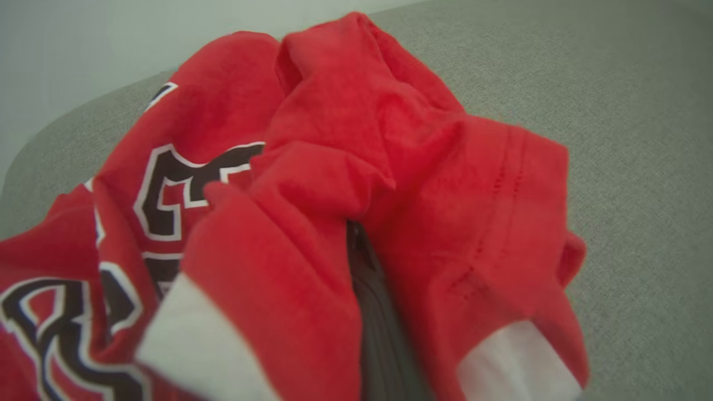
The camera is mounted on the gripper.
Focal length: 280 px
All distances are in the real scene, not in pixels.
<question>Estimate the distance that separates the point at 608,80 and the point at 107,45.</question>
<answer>The distance is about 46.7 centimetres.</answer>
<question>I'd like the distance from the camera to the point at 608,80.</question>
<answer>Around 22.5 centimetres.</answer>
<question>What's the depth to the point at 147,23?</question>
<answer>The depth is 25.7 centimetres.</answer>
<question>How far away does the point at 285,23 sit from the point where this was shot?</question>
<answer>26.2 centimetres.</answer>
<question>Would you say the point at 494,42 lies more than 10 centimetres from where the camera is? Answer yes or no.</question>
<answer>Yes.</answer>
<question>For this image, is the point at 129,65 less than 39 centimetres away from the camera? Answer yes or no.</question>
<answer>Yes.</answer>
